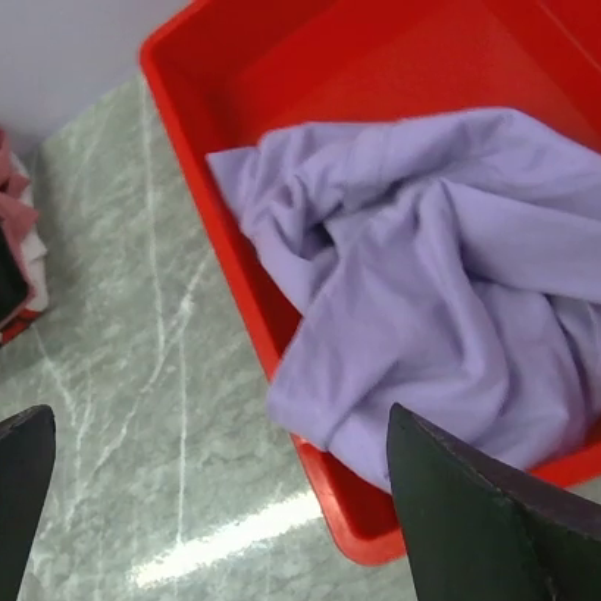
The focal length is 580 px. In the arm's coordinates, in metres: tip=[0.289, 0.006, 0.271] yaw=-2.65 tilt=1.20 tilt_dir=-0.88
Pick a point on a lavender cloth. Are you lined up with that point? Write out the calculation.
Lavender cloth: at (485, 278)
Spot straight below the gripper: (418, 477)
Offset right in the image ≈ 0.056 m
Offset up in the image ≈ 0.111 m
Image right, in the arm's axes = (cos(yaw), sin(yaw)) = (cos(-2.65), sin(-2.65)) = (-0.882, -0.472)
Image up, in the arm's axes = (-sin(yaw), cos(yaw)) = (0.472, -0.882)
Move = offset right · image right + offset up · image up = 0.056 · (-0.882, -0.472) + 0.111 · (0.472, -0.882) = (0.003, -0.124) m
Target = tip + move = (0.289, 0.006) + (0.003, -0.124) = (0.292, -0.118) m
Distance to move = √(0.003² + (-0.124)²) = 0.124 m
Lined up (within 0.02 m)? 0.124 ≥ 0.02, so no
